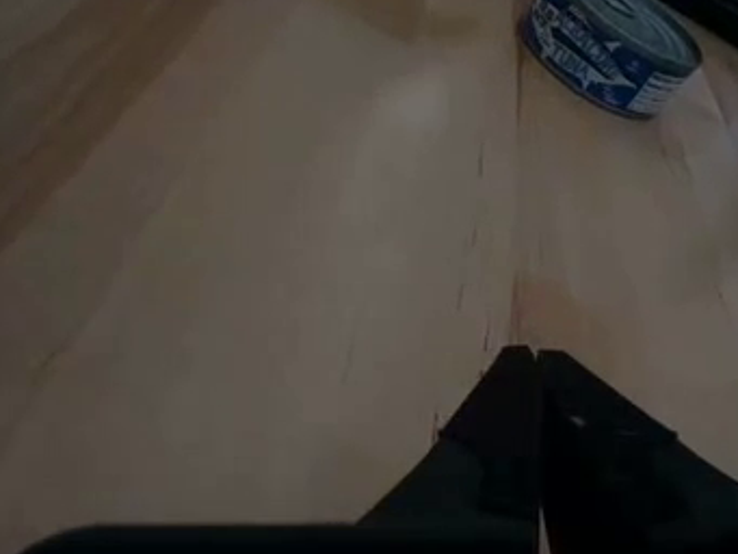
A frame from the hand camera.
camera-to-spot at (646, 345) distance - 20 cm
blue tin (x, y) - (613, 35)
